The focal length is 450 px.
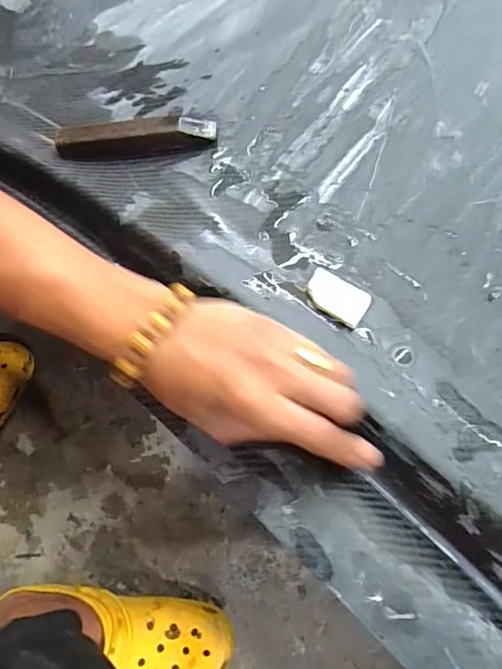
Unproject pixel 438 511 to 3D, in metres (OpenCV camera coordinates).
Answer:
(0.121, 0.114, 0.289)

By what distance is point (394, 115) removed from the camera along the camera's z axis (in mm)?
368

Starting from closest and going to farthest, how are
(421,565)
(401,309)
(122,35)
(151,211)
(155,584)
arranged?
(421,565) → (401,309) → (151,211) → (122,35) → (155,584)

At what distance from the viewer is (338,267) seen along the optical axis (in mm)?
341

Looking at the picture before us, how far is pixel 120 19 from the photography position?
1.586ft

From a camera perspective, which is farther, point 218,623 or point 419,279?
point 218,623

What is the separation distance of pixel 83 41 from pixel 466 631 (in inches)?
23.92

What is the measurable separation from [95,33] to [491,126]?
1.331 feet

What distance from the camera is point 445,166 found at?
0.35 meters

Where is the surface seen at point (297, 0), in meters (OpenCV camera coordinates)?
(0.044, -0.314, 0.422)

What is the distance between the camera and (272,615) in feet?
1.70

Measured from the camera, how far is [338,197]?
1.178 ft

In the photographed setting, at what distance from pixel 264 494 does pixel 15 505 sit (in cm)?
44.0

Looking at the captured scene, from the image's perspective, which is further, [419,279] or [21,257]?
[419,279]

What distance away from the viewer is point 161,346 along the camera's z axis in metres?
0.26

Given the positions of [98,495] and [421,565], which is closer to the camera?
[421,565]

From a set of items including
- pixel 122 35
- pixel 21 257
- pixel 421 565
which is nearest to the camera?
pixel 21 257

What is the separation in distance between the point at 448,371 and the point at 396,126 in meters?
0.20

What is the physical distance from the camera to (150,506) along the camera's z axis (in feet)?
1.88

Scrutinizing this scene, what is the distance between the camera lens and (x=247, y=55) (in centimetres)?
41.3

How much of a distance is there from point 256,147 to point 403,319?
0.631 ft

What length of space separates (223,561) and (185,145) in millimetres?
472

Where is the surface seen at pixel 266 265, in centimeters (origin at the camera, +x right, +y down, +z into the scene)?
(1.2, -5.4, 34.6)
